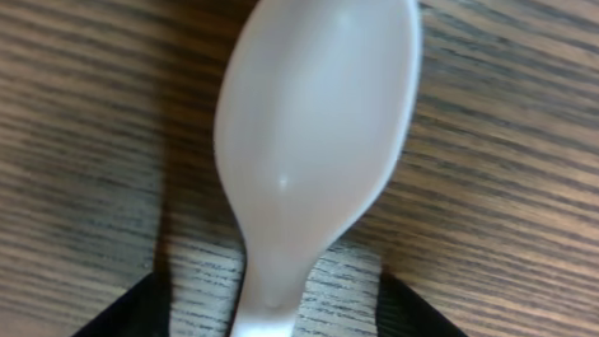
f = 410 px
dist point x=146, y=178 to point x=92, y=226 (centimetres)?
1.8 cm
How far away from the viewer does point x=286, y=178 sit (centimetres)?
7.1 cm
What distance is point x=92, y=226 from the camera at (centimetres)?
8.8 cm
